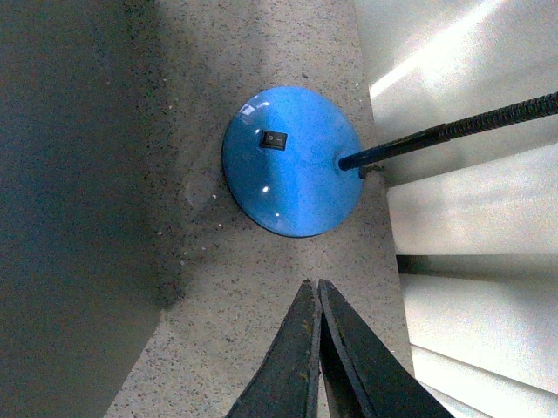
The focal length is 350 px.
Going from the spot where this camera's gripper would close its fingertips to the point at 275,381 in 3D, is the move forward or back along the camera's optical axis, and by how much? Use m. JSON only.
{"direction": "back", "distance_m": 0.037}

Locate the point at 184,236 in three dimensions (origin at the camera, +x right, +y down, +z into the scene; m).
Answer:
(-0.077, 0.019, 0.282)

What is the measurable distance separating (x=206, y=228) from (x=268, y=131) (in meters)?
0.10

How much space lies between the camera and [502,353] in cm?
25.6

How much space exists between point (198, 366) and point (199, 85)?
235mm

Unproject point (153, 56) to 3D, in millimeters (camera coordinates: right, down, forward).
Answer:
(-106, -132, 289)

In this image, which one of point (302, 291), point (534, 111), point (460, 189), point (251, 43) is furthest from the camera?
point (251, 43)

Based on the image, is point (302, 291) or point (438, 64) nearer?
point (302, 291)

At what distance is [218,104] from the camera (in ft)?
1.01

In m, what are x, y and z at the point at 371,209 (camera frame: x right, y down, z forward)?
(0.097, -0.004, 0.364)

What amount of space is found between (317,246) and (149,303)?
15.9 cm

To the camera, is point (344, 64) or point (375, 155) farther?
point (344, 64)

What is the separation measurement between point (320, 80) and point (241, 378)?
293 mm

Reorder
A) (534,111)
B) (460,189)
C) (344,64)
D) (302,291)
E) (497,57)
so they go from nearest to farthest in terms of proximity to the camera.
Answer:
(302,291) → (534,111) → (497,57) → (460,189) → (344,64)

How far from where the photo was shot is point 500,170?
0.26 metres

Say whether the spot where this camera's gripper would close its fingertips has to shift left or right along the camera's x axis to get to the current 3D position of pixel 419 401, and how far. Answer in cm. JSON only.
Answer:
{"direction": "right", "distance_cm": 1.6}

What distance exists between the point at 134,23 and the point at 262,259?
0.23 metres

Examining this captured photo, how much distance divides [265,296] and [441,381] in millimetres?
187

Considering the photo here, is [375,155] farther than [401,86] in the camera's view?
No

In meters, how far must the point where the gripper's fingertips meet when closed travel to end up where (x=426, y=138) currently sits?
0.16

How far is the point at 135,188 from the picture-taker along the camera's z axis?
251mm

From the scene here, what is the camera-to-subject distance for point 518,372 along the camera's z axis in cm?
24.7

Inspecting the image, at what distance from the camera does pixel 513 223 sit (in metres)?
0.24

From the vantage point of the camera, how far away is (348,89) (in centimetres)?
37.1

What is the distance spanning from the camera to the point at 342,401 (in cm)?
7.7

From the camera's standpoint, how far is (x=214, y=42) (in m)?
0.31

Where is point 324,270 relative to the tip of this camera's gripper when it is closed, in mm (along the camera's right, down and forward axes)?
(35, 32, 232)
